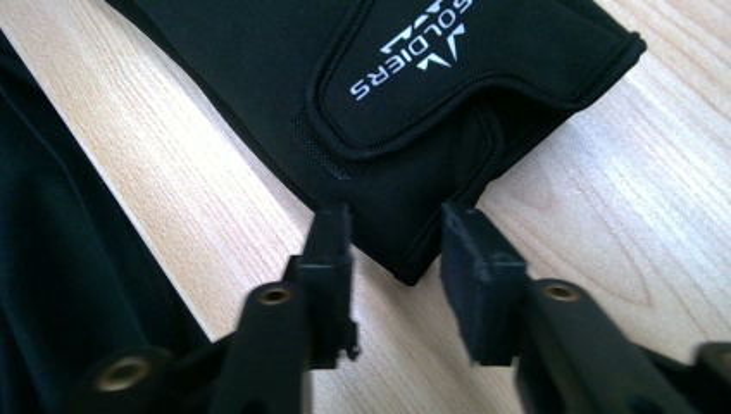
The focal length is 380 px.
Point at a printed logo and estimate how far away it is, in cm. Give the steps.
Position in the image: (437, 26)
Edges: (398, 32), (429, 68)
Span in pixels = sqrt((429 - 398)^2 + (68 - 32)^2) = 48 px
Actual span ≈ 1.3 cm
Depth = focal length * actual span / span in pixels = 380 * 1.3 / 48 = 10.3 cm
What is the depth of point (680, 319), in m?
0.109
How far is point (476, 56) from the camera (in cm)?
9.0
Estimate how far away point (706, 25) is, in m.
0.116
